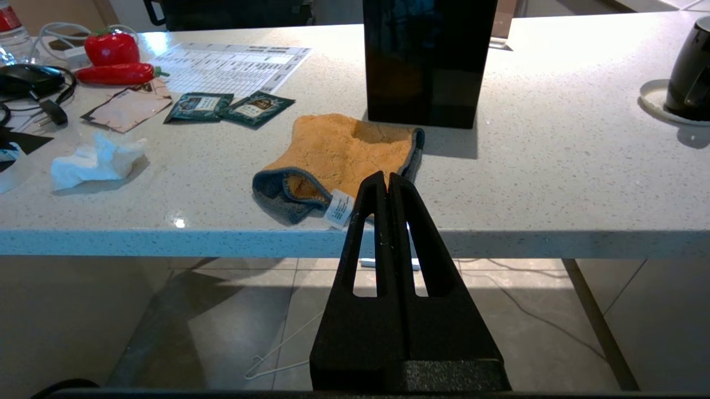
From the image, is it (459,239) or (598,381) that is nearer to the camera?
(459,239)

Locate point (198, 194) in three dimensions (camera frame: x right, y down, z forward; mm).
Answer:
(-162, -9, 367)

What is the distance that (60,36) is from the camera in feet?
2.19

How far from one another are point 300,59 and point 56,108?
0.38 metres

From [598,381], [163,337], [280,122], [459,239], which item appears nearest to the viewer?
[459,239]

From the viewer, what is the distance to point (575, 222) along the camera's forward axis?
32.7 cm

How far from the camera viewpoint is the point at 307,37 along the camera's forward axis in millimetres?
731

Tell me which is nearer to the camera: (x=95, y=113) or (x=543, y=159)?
(x=543, y=159)

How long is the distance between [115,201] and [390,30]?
1.130ft

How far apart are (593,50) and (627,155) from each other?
32.0 cm

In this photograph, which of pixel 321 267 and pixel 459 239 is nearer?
pixel 459 239

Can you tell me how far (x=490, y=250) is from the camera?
1.109 feet

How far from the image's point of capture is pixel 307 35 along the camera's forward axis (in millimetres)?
736

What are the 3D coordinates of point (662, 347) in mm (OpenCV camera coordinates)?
(767, 358, 870)

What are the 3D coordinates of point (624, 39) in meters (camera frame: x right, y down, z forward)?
(0.488, -0.299, 0.632)

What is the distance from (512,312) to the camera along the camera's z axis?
3.980 feet

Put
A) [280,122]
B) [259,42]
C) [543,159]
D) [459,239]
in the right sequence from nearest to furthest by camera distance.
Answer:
[459,239]
[543,159]
[280,122]
[259,42]

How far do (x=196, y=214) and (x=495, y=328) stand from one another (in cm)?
111.3

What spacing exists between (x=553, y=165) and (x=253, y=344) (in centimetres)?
116.0

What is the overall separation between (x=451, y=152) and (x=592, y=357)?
107.3 cm

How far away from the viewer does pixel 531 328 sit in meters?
1.17

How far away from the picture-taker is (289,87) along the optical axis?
21.91 inches

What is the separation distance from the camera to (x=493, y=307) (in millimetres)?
1227
